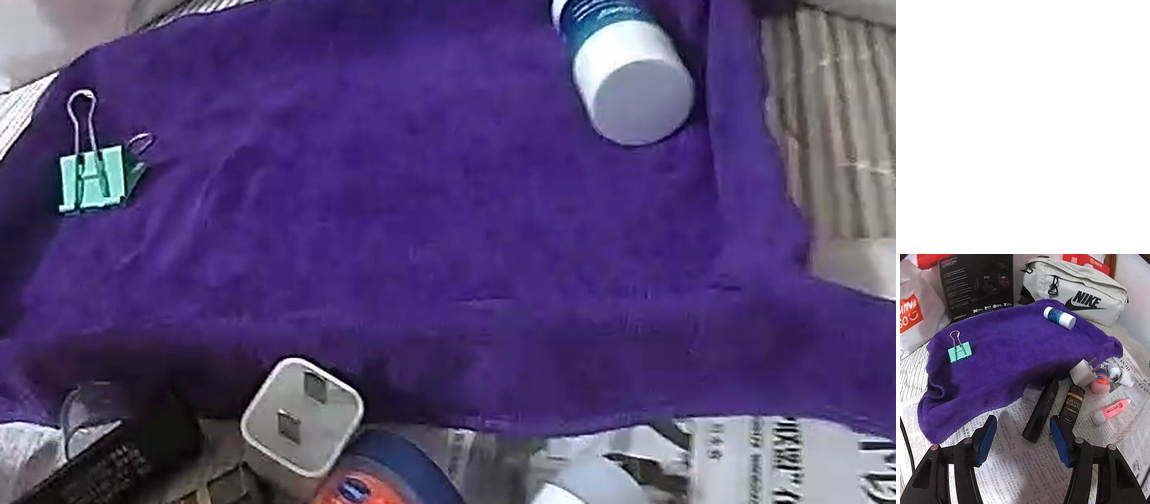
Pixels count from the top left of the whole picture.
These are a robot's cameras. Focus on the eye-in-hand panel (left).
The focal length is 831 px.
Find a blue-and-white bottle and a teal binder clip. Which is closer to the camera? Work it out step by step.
Blue-and-white bottle: at (621, 57), depth ≈ 25.6 cm
Teal binder clip: at (96, 181), depth ≈ 32.5 cm
Comparison: 25.6 < 32.5
Closer: blue-and-white bottle
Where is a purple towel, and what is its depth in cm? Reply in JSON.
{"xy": [399, 211], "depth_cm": 28.2}
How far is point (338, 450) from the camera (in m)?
0.204
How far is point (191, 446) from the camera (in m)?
0.234
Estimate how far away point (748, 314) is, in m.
0.189
